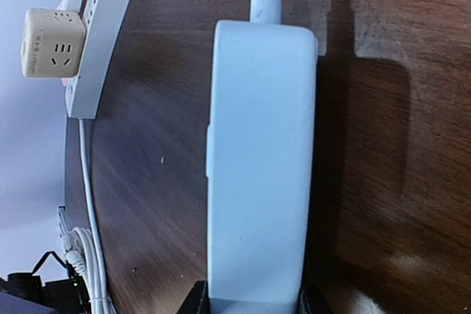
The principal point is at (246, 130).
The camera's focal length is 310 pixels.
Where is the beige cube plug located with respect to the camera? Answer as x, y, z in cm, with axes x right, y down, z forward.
(-17.5, -8.8, 23.2)
